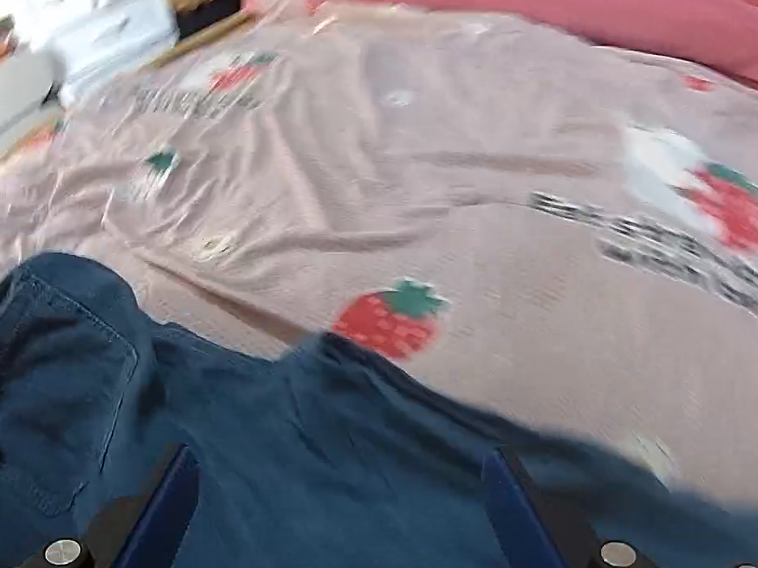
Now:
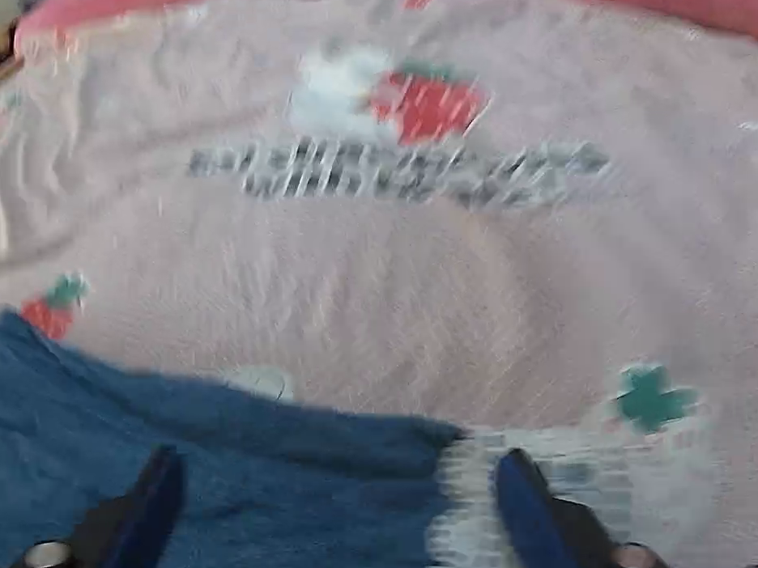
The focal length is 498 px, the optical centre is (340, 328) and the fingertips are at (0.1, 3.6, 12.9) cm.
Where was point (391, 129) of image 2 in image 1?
[712, 229]
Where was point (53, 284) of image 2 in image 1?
[398, 286]
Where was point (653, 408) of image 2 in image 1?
out of view
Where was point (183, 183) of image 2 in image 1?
[533, 220]
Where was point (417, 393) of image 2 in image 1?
out of view
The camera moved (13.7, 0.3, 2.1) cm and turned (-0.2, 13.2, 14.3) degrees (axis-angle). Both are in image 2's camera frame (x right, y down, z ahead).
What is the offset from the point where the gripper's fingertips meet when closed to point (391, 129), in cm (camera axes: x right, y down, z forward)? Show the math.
Match in image 1: (712, 229)
Lens distortion: too large to triangulate
Depth by eye ≈ 29.8 cm
Right of the camera ≈ 3.2 cm
Down from the camera ≈ -12.7 cm
From the fingertips = (right, down, depth) − fingertips = (3.2, -12.7, 29.8) − (0.1, 3.6, 12.9) = (3.1, -16.3, 16.9) cm
If I closed now, would that point be between the fingertips? no
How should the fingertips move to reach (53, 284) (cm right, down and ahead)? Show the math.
Match in image 1: (398, 286)
Lens distortion: too large to triangulate
Depth by eye ≈ 27.0 cm
Right of the camera ≈ -17.8 cm
Down from the camera ≈ -2.8 cm
From the fingertips = (right, down, depth) − fingertips = (-17.8, -2.8, 27.0) − (0.1, 3.6, 12.9) = (-17.9, -6.4, 14.1) cm
If I closed now, would that point be between the fingertips? no
